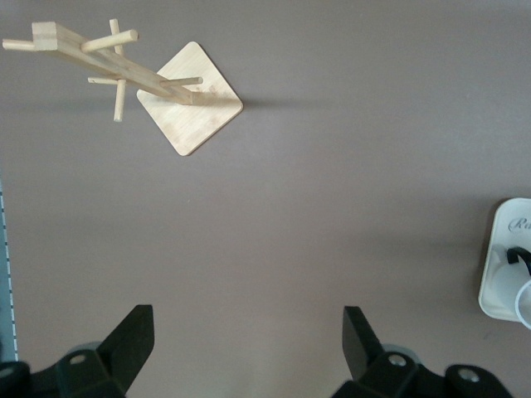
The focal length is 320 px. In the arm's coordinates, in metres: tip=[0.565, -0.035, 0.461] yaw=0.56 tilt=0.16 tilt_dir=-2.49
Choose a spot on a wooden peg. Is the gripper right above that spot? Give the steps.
Wooden peg: at (128, 36)
Where the gripper would land: (302, 209)
Offset right in the image: about -0.135 m
Offset up in the image: about 0.200 m
Image right, in the arm's axes = (cos(yaw), sin(yaw)) = (cos(0.56), sin(0.56)) = (0.847, 0.531)
Image up, in the arm's axes = (-sin(yaw), cos(yaw)) = (-0.531, 0.847)
Move = offset right * image right + offset up * image up = -0.135 * (0.847, 0.531) + 0.200 * (-0.531, 0.847) = (-0.221, 0.098) m
Target = tip + move = (0.565, -0.035) + (-0.221, 0.098) = (0.344, 0.063) m
Distance to move = sqrt((-0.221)^2 + 0.098^2) = 0.242 m
Lined up (within 0.02 m)? 0.242 >= 0.02, so no
